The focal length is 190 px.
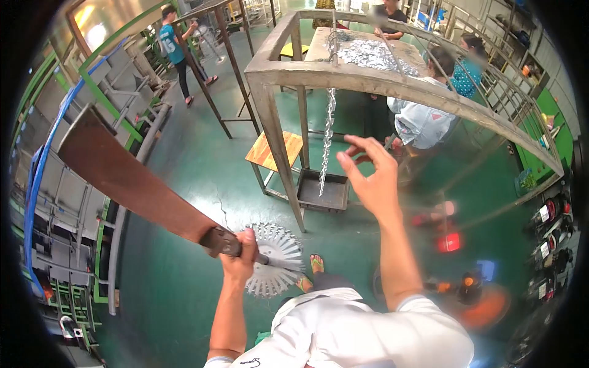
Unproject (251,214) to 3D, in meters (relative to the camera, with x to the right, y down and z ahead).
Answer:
(-0.420, 0.296, 1.671)

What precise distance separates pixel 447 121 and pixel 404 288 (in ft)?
3.179

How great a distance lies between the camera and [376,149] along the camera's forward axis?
0.274 m

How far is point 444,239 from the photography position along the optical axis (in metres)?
1.234

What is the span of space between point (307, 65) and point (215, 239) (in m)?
0.262

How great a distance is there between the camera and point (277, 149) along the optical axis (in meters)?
0.431

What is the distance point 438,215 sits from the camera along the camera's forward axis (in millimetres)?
1336

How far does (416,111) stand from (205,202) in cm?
192.1

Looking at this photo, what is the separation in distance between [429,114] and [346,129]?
1009mm

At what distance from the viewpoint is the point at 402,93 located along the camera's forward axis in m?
0.223

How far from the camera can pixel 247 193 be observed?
1756 millimetres

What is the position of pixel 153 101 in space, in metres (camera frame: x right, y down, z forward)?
(-2.346, -1.320, 2.187)

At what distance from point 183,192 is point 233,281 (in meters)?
1.872

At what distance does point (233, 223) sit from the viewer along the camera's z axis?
1.626 meters

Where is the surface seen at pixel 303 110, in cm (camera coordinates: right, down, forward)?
(2.8, -32.2, 80.6)

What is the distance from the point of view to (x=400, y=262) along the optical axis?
30.9cm

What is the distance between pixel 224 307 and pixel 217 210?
1517 mm

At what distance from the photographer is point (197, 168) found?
1893mm
